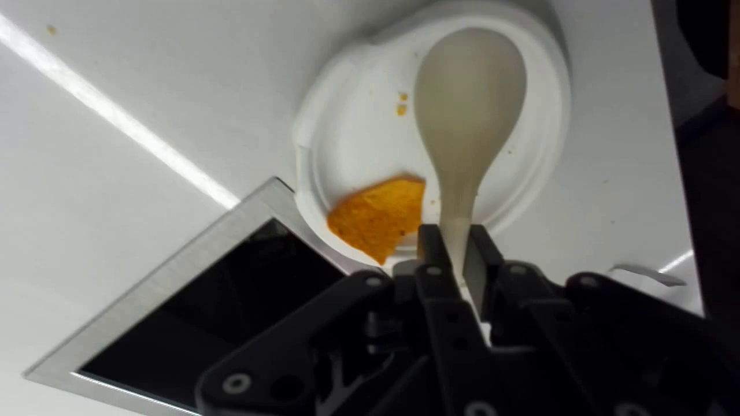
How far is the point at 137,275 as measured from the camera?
22.1 centimetres

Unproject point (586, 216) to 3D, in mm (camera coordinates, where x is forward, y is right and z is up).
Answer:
(299, 151, -5)

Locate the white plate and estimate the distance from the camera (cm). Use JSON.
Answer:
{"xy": [370, 133], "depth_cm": 21.1}

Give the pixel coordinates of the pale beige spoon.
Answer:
(469, 87)

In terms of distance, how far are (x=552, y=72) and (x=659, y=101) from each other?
0.09 meters

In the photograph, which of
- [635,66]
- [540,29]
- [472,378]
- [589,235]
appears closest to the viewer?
[472,378]

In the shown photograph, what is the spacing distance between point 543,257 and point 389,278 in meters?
0.23

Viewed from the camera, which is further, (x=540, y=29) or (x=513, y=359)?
(x=540, y=29)

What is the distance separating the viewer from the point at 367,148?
0.707 feet

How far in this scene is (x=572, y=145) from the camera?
0.26 meters

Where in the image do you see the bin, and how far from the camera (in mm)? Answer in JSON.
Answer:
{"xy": [174, 277], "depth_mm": 227}

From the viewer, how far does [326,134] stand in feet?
0.65

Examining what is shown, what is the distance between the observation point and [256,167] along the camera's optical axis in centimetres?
20.5

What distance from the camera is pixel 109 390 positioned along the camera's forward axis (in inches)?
10.43

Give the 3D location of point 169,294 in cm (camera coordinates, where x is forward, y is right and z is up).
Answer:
(23.3, -11.1, -4.7)

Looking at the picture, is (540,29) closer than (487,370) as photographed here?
No

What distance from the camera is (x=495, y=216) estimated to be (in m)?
0.26

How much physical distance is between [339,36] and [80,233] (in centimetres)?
15.0

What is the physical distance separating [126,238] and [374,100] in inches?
5.43

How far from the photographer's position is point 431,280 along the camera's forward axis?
0.402 ft
